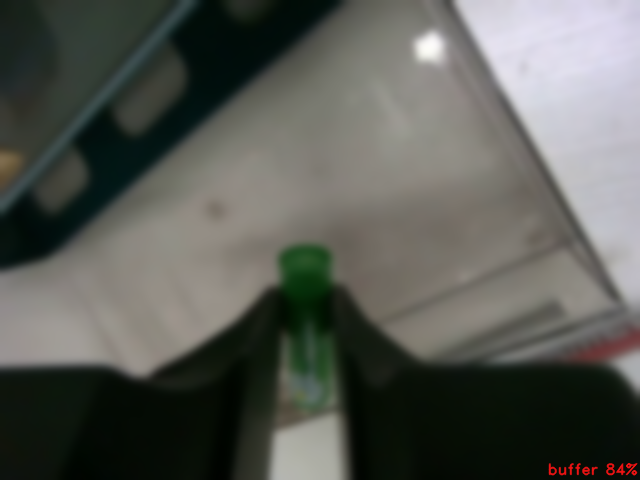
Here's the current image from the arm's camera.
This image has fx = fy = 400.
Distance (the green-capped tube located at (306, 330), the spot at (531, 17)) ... 165 mm
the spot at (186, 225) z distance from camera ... 264 mm
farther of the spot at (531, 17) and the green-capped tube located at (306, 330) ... the spot at (531, 17)
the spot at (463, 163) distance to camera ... 195 mm
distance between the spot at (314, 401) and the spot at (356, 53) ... 167 mm
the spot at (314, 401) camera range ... 157 mm
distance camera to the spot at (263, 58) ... 215 mm
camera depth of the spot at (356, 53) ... 200 mm
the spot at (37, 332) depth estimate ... 353 mm
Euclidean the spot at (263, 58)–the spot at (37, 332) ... 320 mm
